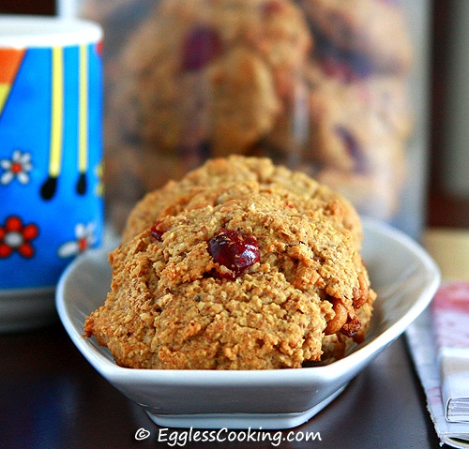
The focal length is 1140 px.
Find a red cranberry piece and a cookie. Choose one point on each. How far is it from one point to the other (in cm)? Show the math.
Red cranberry piece: pixel (234, 251), depth: about 30.0 cm
Cookie: pixel (234, 290), depth: about 29.7 cm
Difference across the image: about 1.0 cm
Depth difference = 30.0 - 29.7 = 0.3 cm
Straight-line distance = sqrt(difference across the image^2 + depth difference^2) = sqrt(1.0^2 + 0.3^2) = 1.0 cm
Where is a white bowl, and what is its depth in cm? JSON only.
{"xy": [256, 388], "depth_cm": 28.2}
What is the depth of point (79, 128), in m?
0.375
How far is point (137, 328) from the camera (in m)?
0.297
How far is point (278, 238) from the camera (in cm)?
30.9
